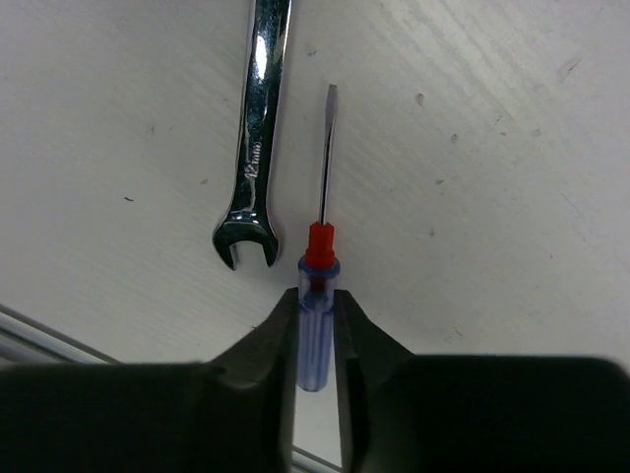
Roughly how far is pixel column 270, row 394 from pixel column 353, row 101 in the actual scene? Roughly 3.6 in in a straight line.
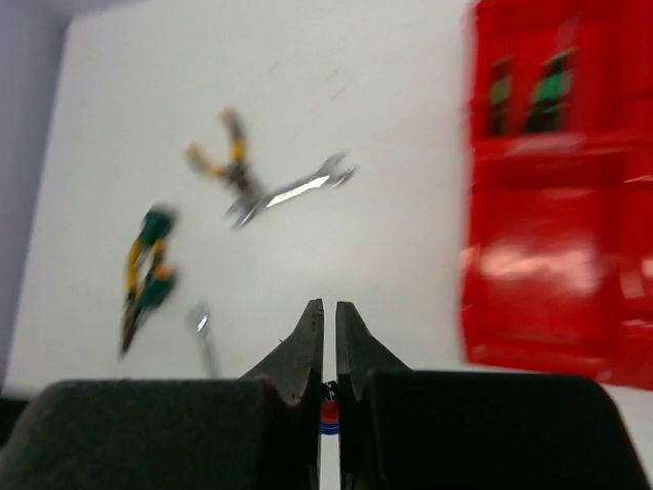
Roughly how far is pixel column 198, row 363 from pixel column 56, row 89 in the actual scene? Roughly 22.0 in in a straight line.
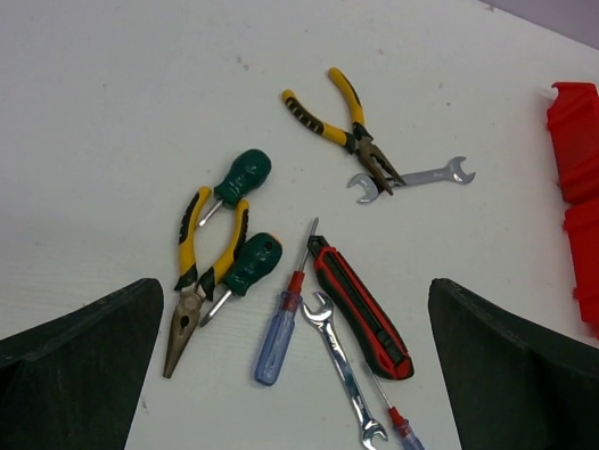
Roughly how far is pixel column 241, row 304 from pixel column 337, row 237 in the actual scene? Roughly 4.6 in in a straight line.
